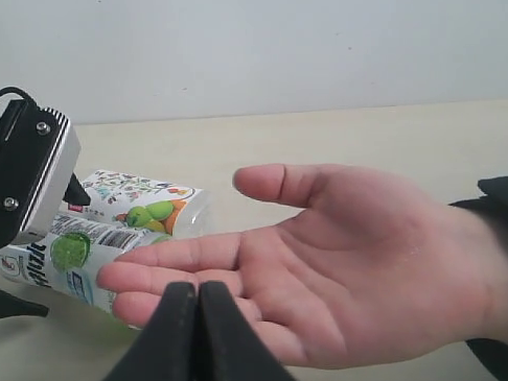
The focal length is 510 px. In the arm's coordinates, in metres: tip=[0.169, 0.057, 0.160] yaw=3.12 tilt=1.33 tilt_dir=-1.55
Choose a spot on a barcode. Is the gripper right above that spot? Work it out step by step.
Barcode: pixel (115, 238)
Going straight down, the gripper lands: below the image
Error right in the image ≈ -0.070 m
Error up in the image ≈ 0.179 m
Image right, in the arm's axes = (cos(yaw), sin(yaw)) = (cos(3.12), sin(3.12)) = (-1.000, 0.022)
Image up, in the arm's axes = (-sin(yaw), cos(yaw)) = (-0.022, -1.000)
Move = error right × image right + error up × image up = -0.070 × (-1.000, 0.022) + 0.179 × (-0.022, -1.000) = (0.066, -0.181) m
Goal = tip + move = (0.169, 0.057) + (0.066, -0.181) = (0.235, -0.124) m
Distance to move = √(0.066² + (-0.181)²) = 0.193 m
Lined up (within 0.02 m)? 0.193 ≥ 0.02, so no
